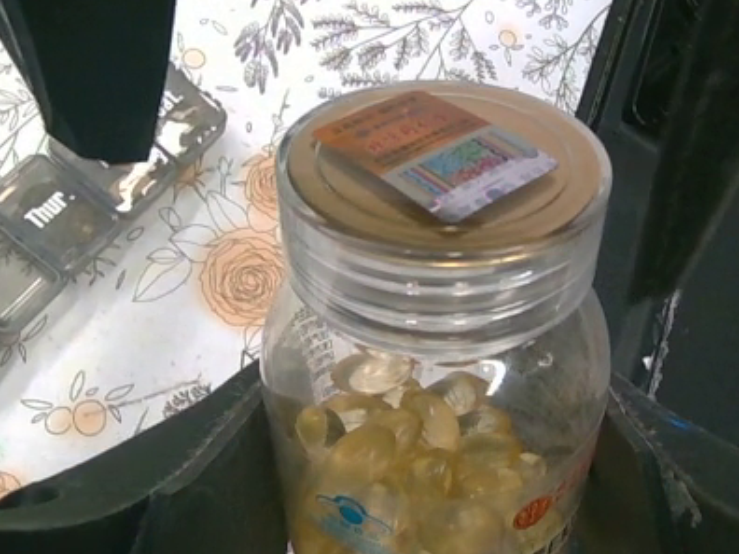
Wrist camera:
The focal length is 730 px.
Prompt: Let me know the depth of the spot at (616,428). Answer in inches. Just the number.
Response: 3.8

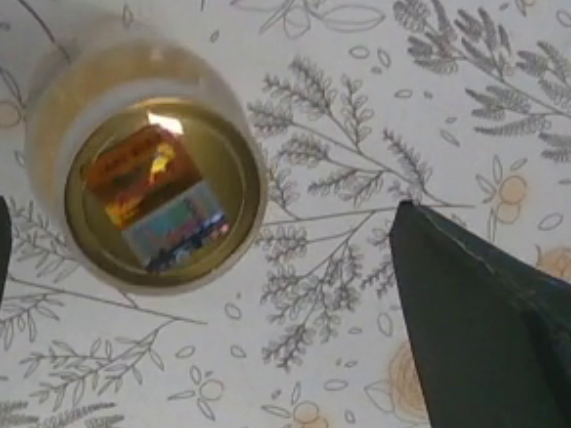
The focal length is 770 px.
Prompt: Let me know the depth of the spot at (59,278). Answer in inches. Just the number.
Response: 9.4

